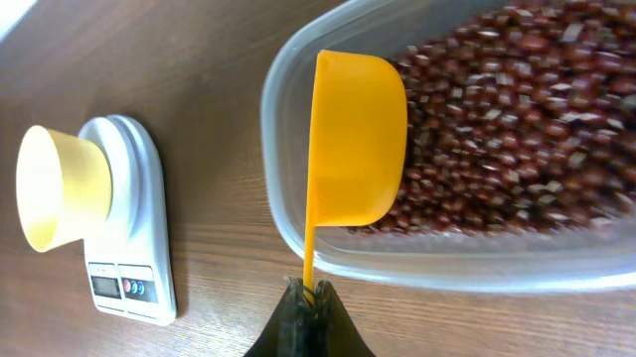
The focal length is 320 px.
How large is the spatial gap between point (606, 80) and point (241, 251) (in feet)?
0.823

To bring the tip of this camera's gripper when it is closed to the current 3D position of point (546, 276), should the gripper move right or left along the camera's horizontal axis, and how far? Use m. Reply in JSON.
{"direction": "right", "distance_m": 0.074}

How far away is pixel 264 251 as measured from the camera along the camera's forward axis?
0.855ft

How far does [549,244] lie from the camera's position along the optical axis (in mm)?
125

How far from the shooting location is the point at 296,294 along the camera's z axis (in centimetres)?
8.2

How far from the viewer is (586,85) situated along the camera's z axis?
0.116 metres

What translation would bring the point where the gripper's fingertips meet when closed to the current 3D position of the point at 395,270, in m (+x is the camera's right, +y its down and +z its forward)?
(0.032, 0.002, 0.033)

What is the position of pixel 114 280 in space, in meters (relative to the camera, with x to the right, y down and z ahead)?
(-0.223, 0.114, 0.356)

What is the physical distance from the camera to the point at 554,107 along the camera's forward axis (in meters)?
0.123

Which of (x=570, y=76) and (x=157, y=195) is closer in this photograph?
(x=570, y=76)

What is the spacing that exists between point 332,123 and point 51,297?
623 mm

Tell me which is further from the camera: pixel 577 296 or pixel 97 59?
pixel 97 59

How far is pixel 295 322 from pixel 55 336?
24.71 inches

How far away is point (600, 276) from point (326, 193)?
8.5cm

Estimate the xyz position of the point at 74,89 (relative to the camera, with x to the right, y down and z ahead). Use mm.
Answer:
(-350, -128, 463)

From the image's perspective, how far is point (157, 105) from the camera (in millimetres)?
345

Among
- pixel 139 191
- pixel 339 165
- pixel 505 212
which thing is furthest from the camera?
pixel 139 191

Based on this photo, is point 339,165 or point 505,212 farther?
point 505,212

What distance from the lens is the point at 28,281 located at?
56.1cm

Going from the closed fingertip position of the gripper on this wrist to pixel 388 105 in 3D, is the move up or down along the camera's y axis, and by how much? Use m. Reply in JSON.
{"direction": "up", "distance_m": 0.059}

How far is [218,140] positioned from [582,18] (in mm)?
257

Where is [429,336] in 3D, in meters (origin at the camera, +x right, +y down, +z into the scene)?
(0.068, 0.094, 0.190)

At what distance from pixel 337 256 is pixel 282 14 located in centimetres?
19.9

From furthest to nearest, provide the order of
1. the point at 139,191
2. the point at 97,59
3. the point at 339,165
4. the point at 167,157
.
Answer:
the point at 97,59 → the point at 167,157 → the point at 139,191 → the point at 339,165

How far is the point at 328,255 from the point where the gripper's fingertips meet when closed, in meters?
0.052

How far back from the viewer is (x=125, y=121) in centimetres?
33.4

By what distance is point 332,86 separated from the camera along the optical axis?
0.104 m
